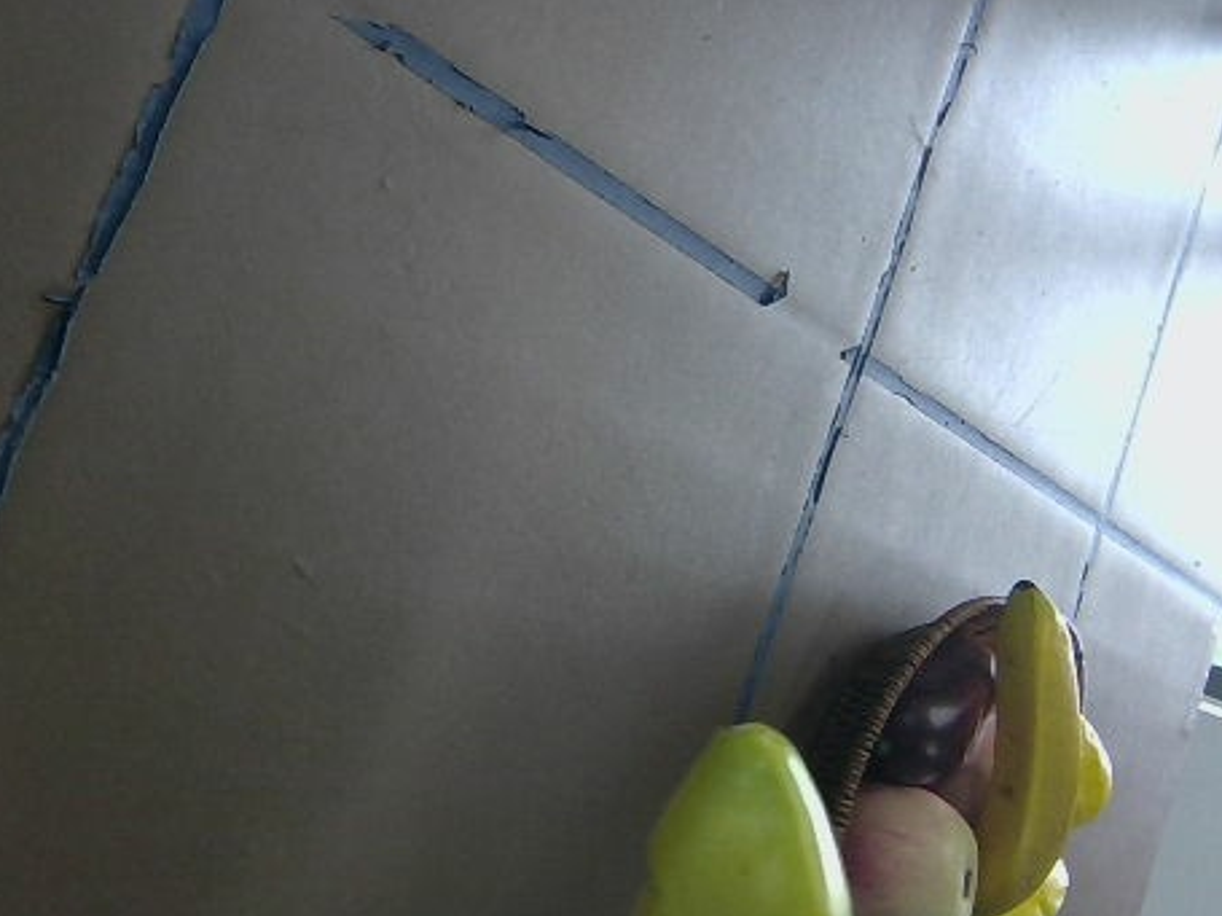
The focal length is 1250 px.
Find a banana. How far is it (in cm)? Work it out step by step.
Location: (1038, 740)
Edge pixels: (995, 748), (1078, 757)
Apparent span = sqrt((1078 - 995)**2 + (757 - 748)**2) = 83 px
Actual span ~ 4.2 cm
Distance from the camera = focal length * actual span / apparent span = 1250 * 4.2 / 83 = 63.3 cm
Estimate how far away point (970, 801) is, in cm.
65.0
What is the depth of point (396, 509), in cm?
42.2
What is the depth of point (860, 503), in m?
0.646
